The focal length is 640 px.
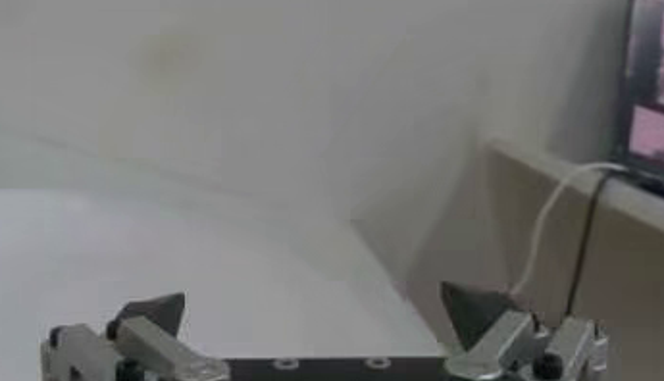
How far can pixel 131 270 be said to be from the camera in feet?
1.456

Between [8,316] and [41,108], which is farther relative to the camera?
[41,108]

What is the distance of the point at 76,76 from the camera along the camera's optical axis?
687 mm

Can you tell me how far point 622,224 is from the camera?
0.555m

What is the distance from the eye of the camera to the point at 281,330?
43.1 cm

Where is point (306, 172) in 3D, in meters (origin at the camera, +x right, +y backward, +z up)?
(-0.032, -0.782, 0.023)

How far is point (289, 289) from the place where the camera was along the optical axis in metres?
0.486

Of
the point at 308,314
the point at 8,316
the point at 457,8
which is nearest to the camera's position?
the point at 8,316

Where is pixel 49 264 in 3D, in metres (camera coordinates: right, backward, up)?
(-0.187, -0.408, -0.049)

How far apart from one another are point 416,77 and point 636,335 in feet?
1.621

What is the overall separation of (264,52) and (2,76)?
0.962 ft

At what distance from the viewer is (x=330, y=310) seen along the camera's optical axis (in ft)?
1.550

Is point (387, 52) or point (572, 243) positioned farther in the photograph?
point (387, 52)

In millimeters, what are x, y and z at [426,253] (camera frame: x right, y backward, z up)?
(122, -849, -81)

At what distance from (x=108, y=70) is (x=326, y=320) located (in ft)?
1.351

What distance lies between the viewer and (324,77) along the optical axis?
0.757 metres

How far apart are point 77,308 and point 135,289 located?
5.4 centimetres

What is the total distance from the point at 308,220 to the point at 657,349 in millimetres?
560

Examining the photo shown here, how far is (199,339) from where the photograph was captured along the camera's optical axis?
1.262ft

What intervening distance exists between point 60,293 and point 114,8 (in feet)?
1.337

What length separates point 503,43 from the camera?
31.47 inches

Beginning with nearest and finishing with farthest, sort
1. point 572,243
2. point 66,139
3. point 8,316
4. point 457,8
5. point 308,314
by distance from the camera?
point 8,316 → point 308,314 → point 572,243 → point 66,139 → point 457,8

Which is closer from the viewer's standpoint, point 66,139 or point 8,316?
point 8,316
